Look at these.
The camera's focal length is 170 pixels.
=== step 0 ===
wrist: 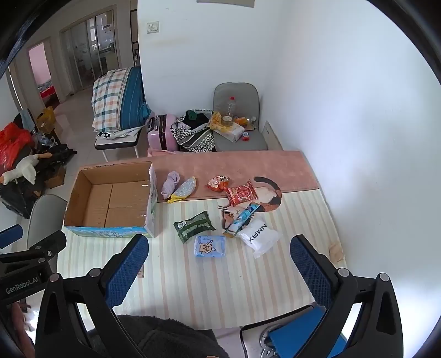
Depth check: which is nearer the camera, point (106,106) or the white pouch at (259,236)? white pouch at (259,236)
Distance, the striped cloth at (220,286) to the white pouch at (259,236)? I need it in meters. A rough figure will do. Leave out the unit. 0.22
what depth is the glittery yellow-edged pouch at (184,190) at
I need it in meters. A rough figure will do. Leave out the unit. 0.64
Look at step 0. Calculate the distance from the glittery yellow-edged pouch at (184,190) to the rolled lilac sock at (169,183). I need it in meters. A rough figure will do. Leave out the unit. 0.06
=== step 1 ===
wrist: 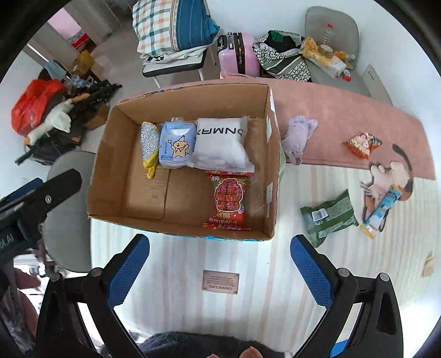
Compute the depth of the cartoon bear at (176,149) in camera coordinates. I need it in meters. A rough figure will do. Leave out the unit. 0.33
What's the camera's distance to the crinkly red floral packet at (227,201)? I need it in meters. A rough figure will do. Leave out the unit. 0.28
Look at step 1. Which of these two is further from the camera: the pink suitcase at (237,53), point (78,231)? pink suitcase at (237,53)
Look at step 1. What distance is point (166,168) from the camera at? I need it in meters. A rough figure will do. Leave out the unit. 0.35
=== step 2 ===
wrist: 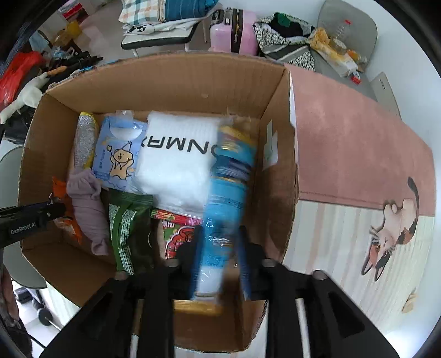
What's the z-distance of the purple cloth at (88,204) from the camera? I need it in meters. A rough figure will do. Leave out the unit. 0.16
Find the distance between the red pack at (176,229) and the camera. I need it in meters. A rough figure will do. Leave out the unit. 0.17
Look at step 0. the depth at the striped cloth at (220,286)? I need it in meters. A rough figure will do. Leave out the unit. 0.49
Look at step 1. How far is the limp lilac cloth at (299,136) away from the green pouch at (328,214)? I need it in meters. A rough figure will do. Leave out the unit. 0.16
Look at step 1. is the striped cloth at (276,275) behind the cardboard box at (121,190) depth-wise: No.
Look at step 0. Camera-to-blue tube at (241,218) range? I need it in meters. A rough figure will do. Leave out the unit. 0.60
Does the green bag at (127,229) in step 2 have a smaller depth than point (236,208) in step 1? Yes.
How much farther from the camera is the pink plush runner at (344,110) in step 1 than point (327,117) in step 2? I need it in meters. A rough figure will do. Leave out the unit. 0.10
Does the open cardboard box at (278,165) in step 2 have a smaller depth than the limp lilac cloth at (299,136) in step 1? Yes.
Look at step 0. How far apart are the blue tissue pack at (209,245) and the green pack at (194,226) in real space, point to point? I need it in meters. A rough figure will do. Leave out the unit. 0.09
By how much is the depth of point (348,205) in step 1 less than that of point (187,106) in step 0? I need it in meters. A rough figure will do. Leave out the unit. 1.02
